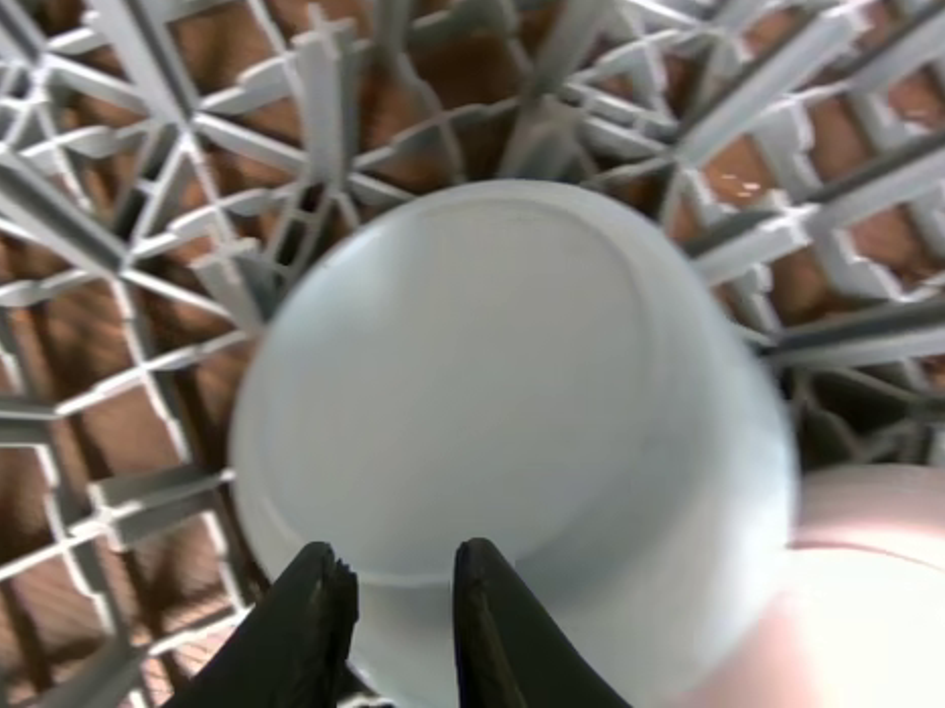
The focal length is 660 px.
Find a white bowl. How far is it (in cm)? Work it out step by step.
Location: (510, 392)
Edge pixels: (328, 254), (709, 668)
Size in the image = sqrt((709 - 328)^2 + (668 - 254)^2) = 563 px
Actual size: about 10.5 cm
Depth = focal length * actual size / size in the image = 660 * 10.5 / 563 = 12.3 cm
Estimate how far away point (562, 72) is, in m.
0.196
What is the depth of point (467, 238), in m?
0.132
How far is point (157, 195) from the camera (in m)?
0.205
